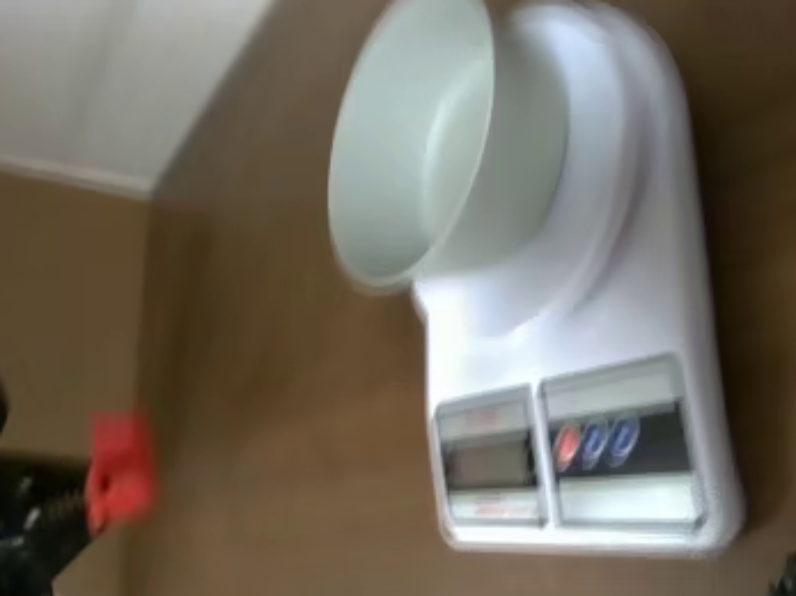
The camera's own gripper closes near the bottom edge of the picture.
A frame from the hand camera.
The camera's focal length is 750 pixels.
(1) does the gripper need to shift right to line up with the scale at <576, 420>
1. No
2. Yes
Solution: 2
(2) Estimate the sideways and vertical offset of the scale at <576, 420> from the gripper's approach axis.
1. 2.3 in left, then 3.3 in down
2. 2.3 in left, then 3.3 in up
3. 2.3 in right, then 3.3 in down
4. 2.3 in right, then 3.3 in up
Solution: 3
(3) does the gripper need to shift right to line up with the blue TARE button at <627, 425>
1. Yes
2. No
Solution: 1
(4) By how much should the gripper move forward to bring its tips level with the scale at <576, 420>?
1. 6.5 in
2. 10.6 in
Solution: 1
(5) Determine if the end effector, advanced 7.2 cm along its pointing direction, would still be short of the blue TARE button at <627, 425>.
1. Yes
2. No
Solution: 1
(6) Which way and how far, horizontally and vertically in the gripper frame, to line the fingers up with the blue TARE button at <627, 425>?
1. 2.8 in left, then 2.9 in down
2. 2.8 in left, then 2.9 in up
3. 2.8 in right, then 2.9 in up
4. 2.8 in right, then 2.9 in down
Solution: 4
